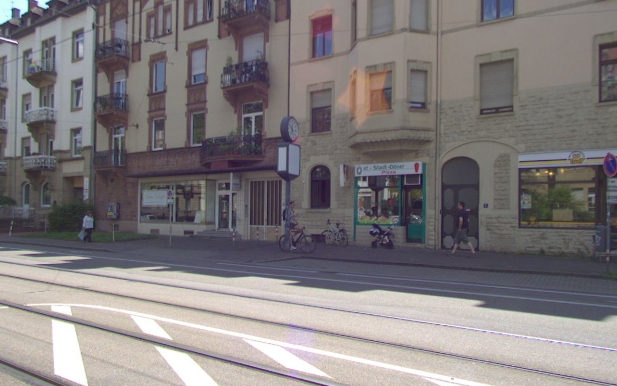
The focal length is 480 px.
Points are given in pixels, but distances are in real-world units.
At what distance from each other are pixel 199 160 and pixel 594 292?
20392 millimetres

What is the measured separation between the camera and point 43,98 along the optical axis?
119ft

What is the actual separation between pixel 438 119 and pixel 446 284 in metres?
9.09

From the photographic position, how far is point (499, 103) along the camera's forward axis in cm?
1866

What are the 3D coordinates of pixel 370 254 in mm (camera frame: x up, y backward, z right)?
(-2254, -18202, 2315)

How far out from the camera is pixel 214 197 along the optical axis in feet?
88.3

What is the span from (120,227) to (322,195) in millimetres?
13899

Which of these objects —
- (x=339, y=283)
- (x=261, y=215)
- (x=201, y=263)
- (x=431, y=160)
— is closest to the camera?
(x=339, y=283)

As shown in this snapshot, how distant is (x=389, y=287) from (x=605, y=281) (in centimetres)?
592

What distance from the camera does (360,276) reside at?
13904mm

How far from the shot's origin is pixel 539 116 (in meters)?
17.8

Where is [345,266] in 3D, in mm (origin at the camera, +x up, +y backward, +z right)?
(-2393, -16217, 1242)

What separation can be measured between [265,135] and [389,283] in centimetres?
1397

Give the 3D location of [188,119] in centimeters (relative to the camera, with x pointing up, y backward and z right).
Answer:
(416, -2752, -701)

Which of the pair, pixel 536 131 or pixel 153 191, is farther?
pixel 153 191

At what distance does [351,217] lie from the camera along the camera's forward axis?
21.4 meters

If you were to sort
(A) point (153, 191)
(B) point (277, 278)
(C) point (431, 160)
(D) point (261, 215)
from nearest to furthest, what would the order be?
(B) point (277, 278)
(C) point (431, 160)
(D) point (261, 215)
(A) point (153, 191)

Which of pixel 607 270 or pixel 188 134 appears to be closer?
pixel 607 270

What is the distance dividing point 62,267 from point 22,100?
1261 inches

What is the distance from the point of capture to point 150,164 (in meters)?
29.1

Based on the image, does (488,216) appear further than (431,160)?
No

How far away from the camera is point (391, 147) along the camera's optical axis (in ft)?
65.3

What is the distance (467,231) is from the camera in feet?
55.1
